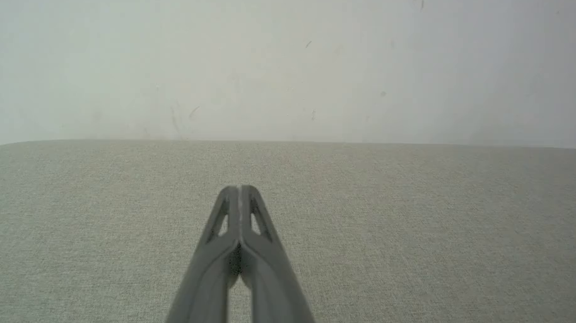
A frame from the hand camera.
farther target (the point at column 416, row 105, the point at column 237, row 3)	The point at column 416, row 105.
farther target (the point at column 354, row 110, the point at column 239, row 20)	The point at column 354, row 110.
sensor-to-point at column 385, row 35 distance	0.546 metres.
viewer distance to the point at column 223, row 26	0.494 metres.
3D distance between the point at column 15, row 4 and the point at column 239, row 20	0.353 metres.
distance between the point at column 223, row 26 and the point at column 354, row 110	0.288 metres.
